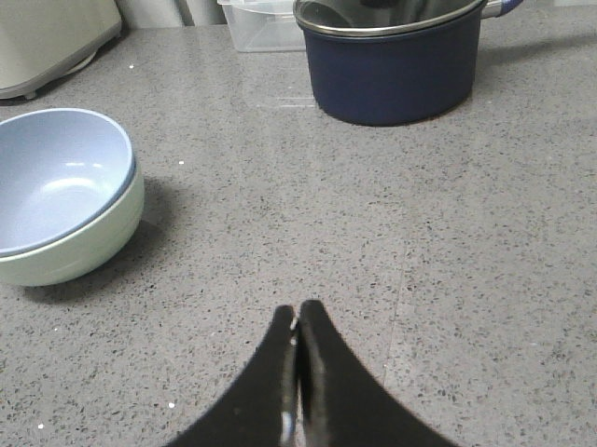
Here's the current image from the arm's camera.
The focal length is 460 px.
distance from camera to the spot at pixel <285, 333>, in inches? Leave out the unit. 3.7
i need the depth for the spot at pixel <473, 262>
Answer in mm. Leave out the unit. 288
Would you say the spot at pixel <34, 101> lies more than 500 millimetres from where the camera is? yes
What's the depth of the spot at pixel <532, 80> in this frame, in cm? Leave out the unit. 43.9
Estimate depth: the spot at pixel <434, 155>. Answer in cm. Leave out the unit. 37.6
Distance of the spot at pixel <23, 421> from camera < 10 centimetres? no
